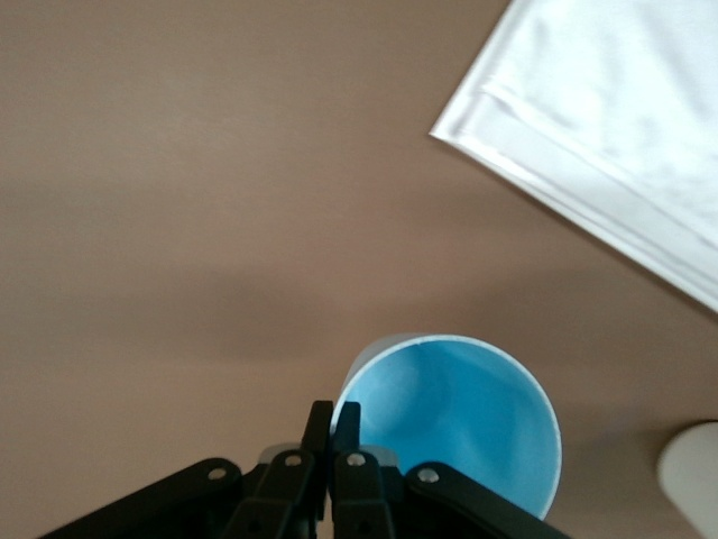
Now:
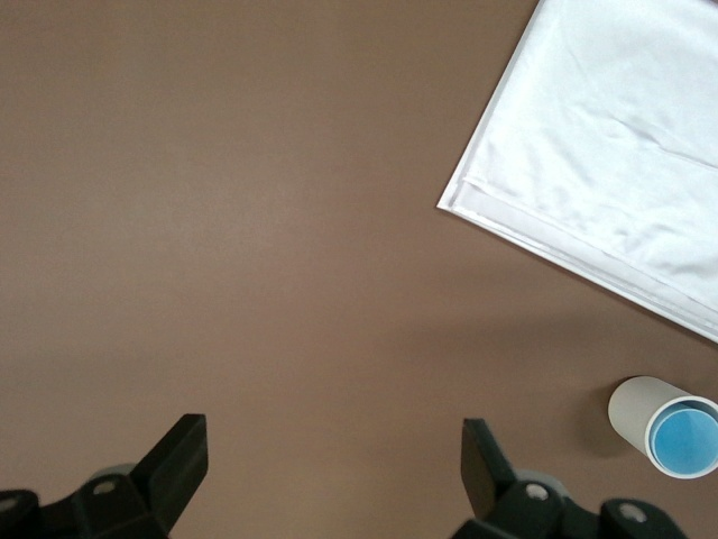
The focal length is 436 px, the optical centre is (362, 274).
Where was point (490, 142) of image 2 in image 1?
[541, 21]
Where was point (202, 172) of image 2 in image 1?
[26, 35]
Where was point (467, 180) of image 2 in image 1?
[489, 90]
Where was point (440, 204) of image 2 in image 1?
[436, 131]
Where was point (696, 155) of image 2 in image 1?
out of view
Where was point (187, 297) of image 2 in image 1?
[19, 249]
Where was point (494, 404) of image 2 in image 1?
hidden
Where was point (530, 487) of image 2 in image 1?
on the gripper
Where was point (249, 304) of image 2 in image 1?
[118, 270]
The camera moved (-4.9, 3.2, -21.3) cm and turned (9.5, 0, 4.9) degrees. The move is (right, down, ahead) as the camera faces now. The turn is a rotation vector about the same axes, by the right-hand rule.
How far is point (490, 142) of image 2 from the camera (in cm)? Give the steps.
Match in image 1: (541, 21)
Lens distortion: small
With the camera's turn undone = (541, 21) rotated by (-9.5, 0, -4.9) degrees = (509, 97)
Disparity in y = 97 - 142 = -45 px
Pixels from centre = 97 - 274 = -177 px
Depth = (focal length * move down - pixels from centre * move ahead) / disparity = (436 * 3.2 - (-177) * (-21.3)) / (-45) = (1395.2 - 3770.1) / (-45) = -2374.9 / (-45) = 52.8 cm
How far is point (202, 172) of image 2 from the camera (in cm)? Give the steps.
Match in image 1: (26, 35)
Lens distortion: small
With the camera's turn undone = (26, 35) rotated by (-9.5, 0, -4.9) degrees = (33, 149)
Disparity in x = 33 - 202 = -169 px
Pixels from centre = 33 - 362 = -329 px
Depth = (focal length * move right - pixels from centre * move ahead) / disparity = (436 * (-4.9) - (-329) * (-21.3)) / (-169) = (-2136.4 - 7007.7) / (-169) = -9144.1 / (-169) = 54.1 cm
